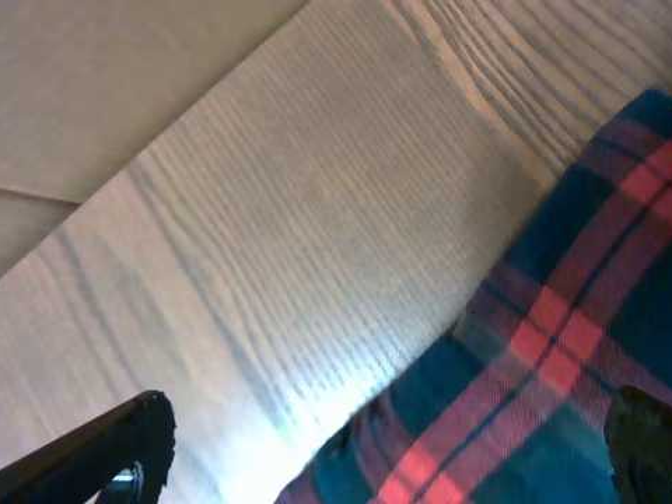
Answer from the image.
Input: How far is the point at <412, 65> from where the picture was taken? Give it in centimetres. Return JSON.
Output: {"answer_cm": 25.3}
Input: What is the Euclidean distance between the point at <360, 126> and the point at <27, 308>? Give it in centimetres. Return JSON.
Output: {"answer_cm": 25.9}
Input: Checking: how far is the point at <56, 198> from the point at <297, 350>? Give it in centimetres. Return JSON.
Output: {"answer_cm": 18.4}
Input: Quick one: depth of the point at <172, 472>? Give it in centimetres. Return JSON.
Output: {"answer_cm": 28.0}
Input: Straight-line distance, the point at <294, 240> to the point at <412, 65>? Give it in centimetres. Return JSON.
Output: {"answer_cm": 12.0}
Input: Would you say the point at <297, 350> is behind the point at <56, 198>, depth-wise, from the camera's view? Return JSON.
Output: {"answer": false}
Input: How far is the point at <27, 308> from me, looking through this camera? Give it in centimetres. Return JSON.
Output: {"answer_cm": 32.9}
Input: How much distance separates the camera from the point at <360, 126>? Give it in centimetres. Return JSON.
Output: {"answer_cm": 26.0}
